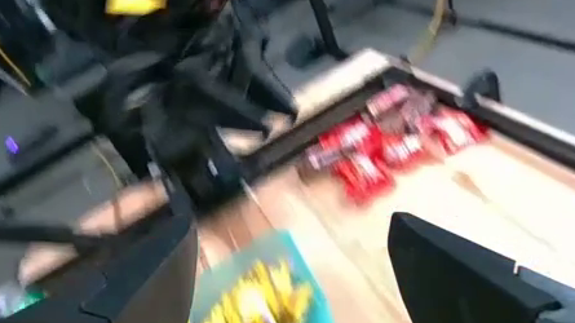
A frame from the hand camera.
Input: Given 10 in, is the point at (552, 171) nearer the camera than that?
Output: No
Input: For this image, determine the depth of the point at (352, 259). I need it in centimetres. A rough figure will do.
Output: 49 cm
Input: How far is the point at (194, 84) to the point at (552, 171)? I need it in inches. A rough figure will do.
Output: 16 in
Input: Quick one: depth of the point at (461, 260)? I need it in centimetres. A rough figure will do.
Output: 8 cm
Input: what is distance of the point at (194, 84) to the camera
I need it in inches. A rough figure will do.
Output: 12 in
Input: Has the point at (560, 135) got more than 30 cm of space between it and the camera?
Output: Yes
